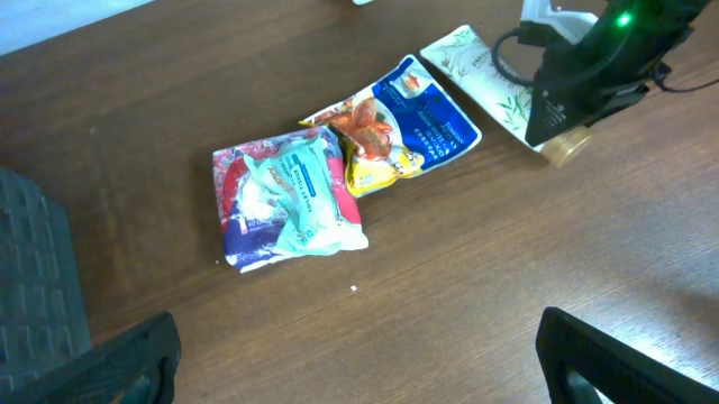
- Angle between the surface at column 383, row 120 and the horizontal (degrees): 13
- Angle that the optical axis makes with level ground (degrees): 73
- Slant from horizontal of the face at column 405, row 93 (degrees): 16
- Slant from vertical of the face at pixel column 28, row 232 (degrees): 9
